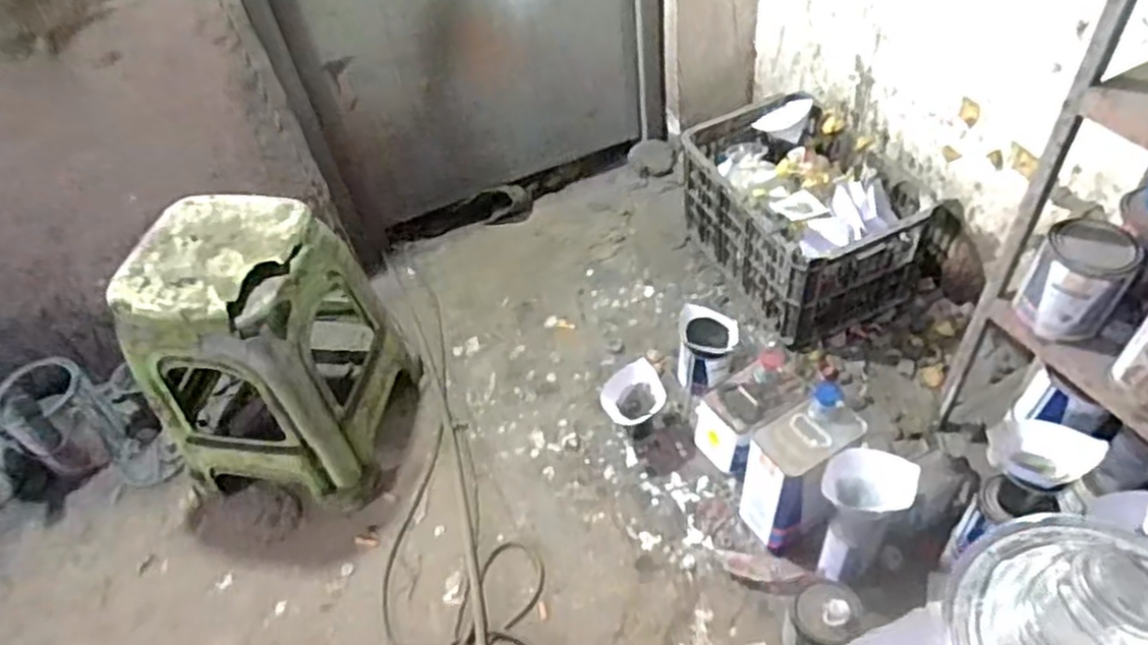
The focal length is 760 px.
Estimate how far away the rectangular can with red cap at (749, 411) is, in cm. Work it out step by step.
Edges: (783, 354), (703, 454)
Physical span ~ 23.8 cm
Span in the image = sqrt((783 - 703)**2 + (454 - 354)**2) = 128 px
Depth = focal length * physical span / span in the image = 760 * 23.8 / 128 = 141.3 cm
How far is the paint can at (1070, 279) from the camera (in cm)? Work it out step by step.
Edges: (1110, 222), (1042, 338)
Physical span ~ 17.2 cm
Span in the image = sqrt((1110 - 1042)**2 + (338 - 222)**2) = 134 px
Depth = focal length * physical span / span in the image = 760 * 17.2 / 134 = 97.6 cm
